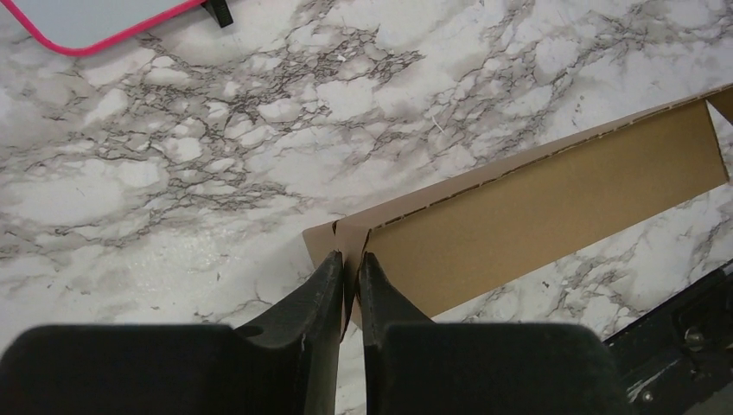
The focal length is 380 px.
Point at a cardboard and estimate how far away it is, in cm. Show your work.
Position in the image: (469, 233)
Endpoints: (516, 156), (554, 260)
Span in the image = √((554 - 516)² + (260 - 156)²) = 111 px
True span ≈ 6.1 cm
Distance = focal length · true span / span in the image = 380 · 6.1 / 111 = 20.9 cm
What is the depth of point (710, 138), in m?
0.24
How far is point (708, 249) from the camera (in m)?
0.49
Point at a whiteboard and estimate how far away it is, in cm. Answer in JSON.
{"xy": [77, 26], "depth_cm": 28.4}
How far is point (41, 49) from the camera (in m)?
0.31
